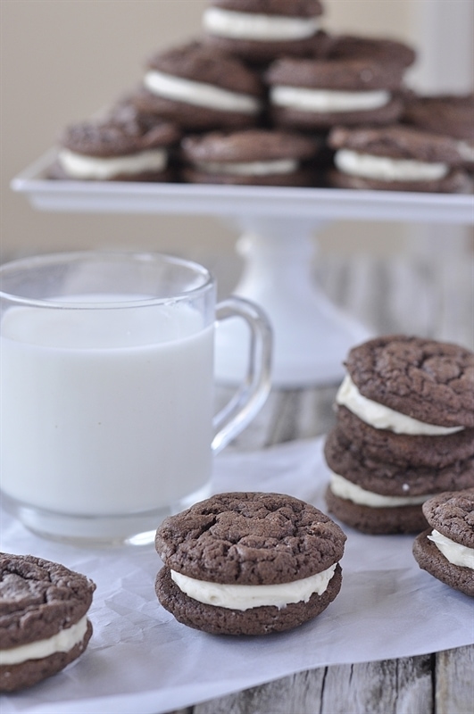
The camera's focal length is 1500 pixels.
Operator: Of the two, pixel <392, 579> and the cake stand base @ <286, 307>, which one is farther back?
A. the cake stand base @ <286, 307>
B. pixel <392, 579>
Robot: A. the cake stand base @ <286, 307>
Operator: Who is nearer to the camera, the chocolate cookie bottom @ <241, 617> or the clear glass mug handle @ <253, 377>?
A. the clear glass mug handle
B. the chocolate cookie bottom
Robot: B. the chocolate cookie bottom
Operator: What's the distance to the cream filling @ <253, 592> from the camera position?
A. 134 cm
B. 50 cm
C. 221 cm
D. 82 cm
Robot: B. 50 cm
Operator: I'd like the distance from the camera to the chocolate sandwich cookie @ <248, 564>.
A. 49 cm
B. 100 cm
C. 12 cm
D. 24 cm
Robot: A. 49 cm
Operator: Checking: how far is pixel <383, 357> from my camera right now?
A. 231 cm
B. 456 cm
C. 59 cm
D. 117 cm
Robot: C. 59 cm
Operator: Tell me how far into the scene pixel <13, 279> sits, measured from the camera.
A. 96 cm
B. 60 cm
Robot: B. 60 cm
Operator: Give the depth of pixel <76, 260> relative to the camera.
A. 62 cm
B. 132 cm
C. 281 cm
Robot: A. 62 cm
Operator: What distance separates the chocolate cookie bottom @ <241, 617> from the cake stand base @ <286, 307>?
A. 53 cm
B. 82 cm
C. 35 cm
Robot: C. 35 cm
